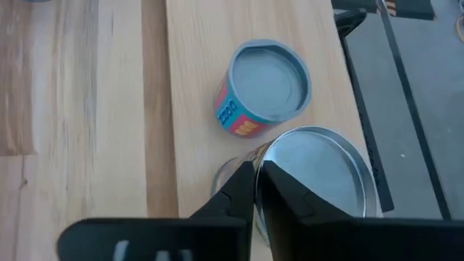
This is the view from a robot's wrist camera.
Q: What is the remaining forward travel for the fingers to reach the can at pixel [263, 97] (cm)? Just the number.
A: 6.3
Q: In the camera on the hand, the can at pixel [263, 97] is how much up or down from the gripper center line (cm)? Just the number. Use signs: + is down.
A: -2.2
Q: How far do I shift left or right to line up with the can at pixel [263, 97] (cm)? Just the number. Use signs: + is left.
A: -0.9
